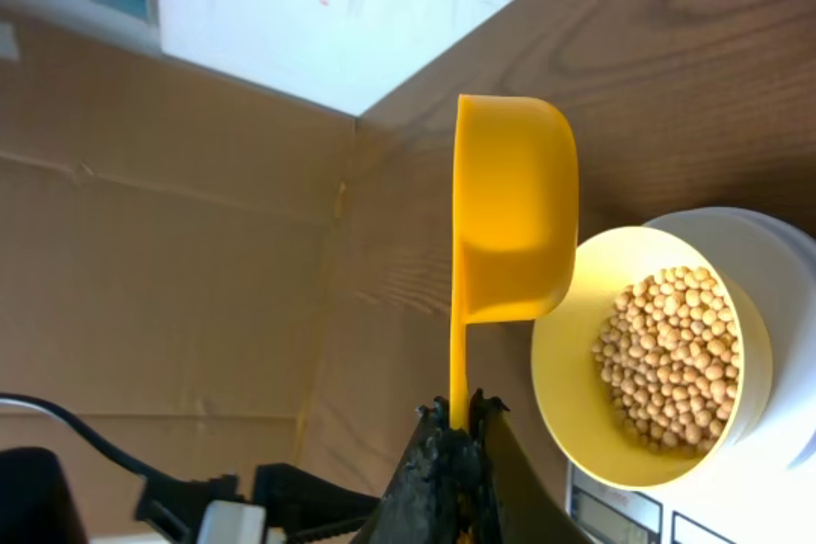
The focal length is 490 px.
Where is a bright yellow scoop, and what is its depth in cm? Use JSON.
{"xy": [517, 171], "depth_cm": 10.6}
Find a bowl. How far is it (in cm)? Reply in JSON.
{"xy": [624, 254], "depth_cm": 24.7}
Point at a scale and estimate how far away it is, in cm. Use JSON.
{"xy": [778, 493], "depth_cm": 21.2}
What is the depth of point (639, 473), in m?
0.219
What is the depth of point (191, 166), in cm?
83.9
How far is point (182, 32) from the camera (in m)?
0.746
